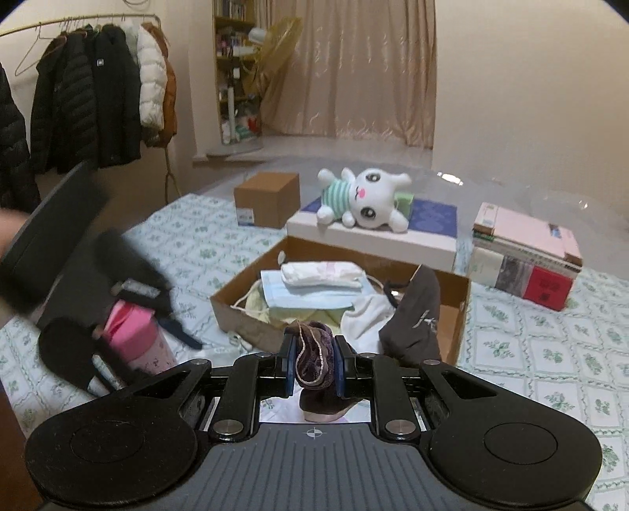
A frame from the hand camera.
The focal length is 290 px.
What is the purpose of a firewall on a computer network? A firewall monitors network traffic and blocks connections that its security rules do not permit.
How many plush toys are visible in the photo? There is one plush toy visible.
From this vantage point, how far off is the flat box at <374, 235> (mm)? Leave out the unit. 565
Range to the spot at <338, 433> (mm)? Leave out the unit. 56
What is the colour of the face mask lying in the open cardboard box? Light blue
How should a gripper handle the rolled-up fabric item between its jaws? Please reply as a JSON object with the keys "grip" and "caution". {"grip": "Close the jaws gently but firmly around the middle of the roll", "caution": "Lift it slowly so that it does not unroll or snag on nearby items"}
